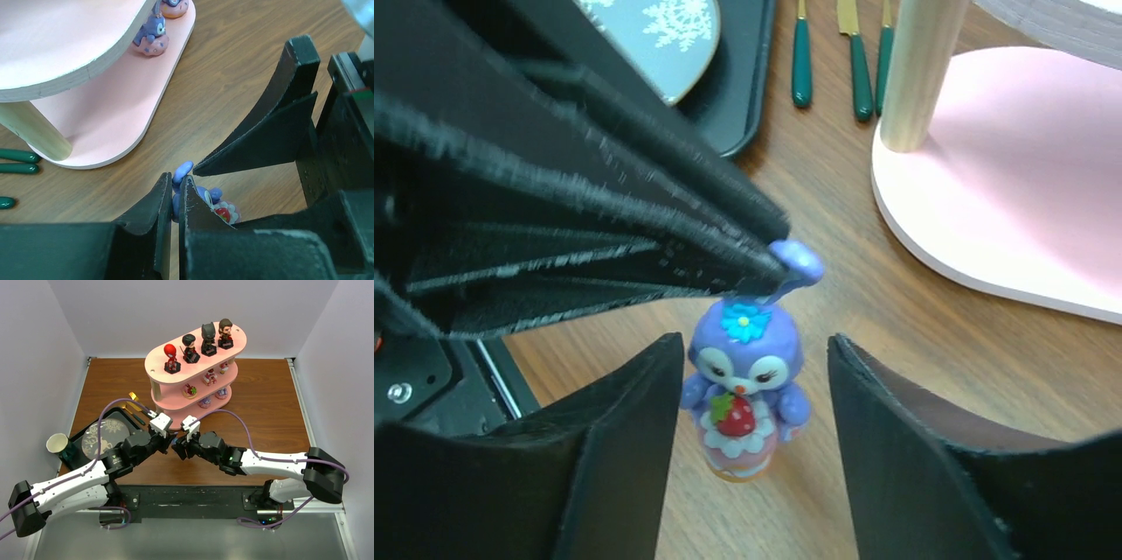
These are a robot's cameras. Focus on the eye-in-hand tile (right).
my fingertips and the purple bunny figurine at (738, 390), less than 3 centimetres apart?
Yes.
